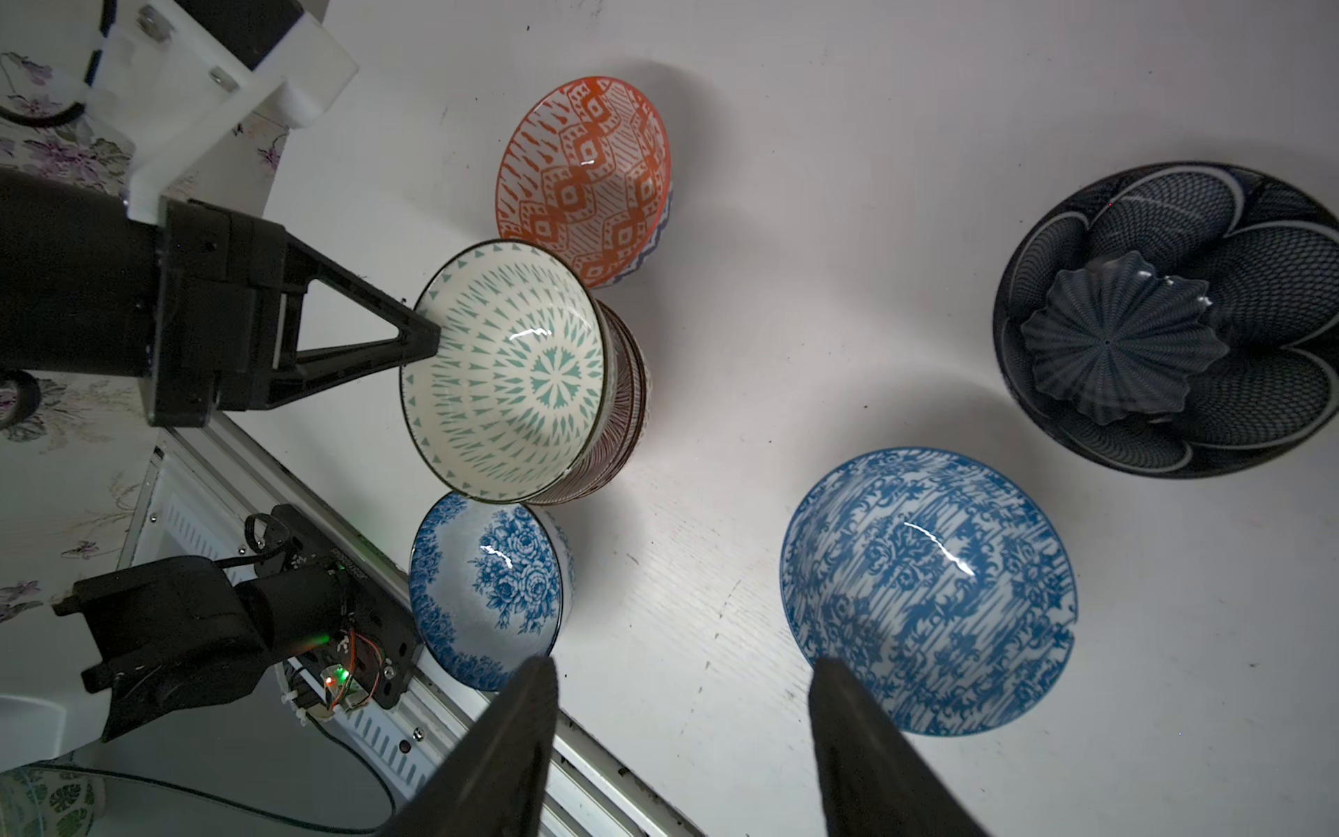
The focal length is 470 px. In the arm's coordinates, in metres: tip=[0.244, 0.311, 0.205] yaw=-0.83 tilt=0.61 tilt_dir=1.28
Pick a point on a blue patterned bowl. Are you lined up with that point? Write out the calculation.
Blue patterned bowl: pixel (927, 577)
Where the gripper would land, going straight down: (785, 524)
Offset right in the picture ≈ 0.073 m
Offset up in the picture ≈ -0.019 m
Picture right, in the arm's axes = (cos(yaw), sin(yaw)) = (cos(-0.83), sin(-0.83)) = (0.675, -0.738)
Picture up, in the arm's axes = (-sin(yaw), cos(yaw)) = (0.738, 0.675)
Move = offset right × picture right + offset up × picture up = 0.073 × (0.675, -0.738) + (-0.019) × (0.738, 0.675) = (0.035, -0.067) m
Target = tip + move = (0.244, 0.311) + (0.035, -0.067) = (0.279, 0.244) m
Length of the move = √(0.035² + (-0.067)²) = 0.076 m
Lined up (within 0.02 m)? 0.076 ≥ 0.02, so no
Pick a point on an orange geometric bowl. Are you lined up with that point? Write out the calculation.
Orange geometric bowl: pixel (583, 176)
Where the gripper would land, going straight down: (785, 524)
Offset right in the picture ≈ -0.131 m
Offset up in the picture ≈ 0.212 m
Picture right, in the arm's axes = (cos(yaw), sin(yaw)) = (cos(-0.83), sin(-0.83)) = (0.675, -0.738)
Picture up, in the arm's axes = (-sin(yaw), cos(yaw)) = (0.738, 0.675)
Move = offset right × picture right + offset up × picture up = -0.131 × (0.675, -0.738) + 0.212 × (0.738, 0.675) = (0.068, 0.240) m
Target = tip + move = (0.244, 0.311) + (0.068, 0.240) = (0.312, 0.551) m
Length of the move = √(0.068² + 0.240²) = 0.249 m
Lined up (within 0.02 m)? 0.249 ≥ 0.02, so no
